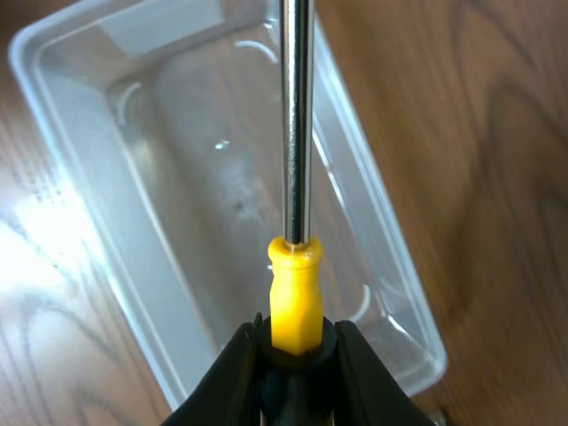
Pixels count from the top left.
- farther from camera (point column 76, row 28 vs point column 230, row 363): point column 76, row 28
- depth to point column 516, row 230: 0.361 m
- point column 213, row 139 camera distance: 0.340 m
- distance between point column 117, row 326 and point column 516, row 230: 0.383 m
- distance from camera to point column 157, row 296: 0.349 m
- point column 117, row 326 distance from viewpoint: 0.349 m
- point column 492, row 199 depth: 0.358 m
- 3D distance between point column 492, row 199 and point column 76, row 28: 0.361 m
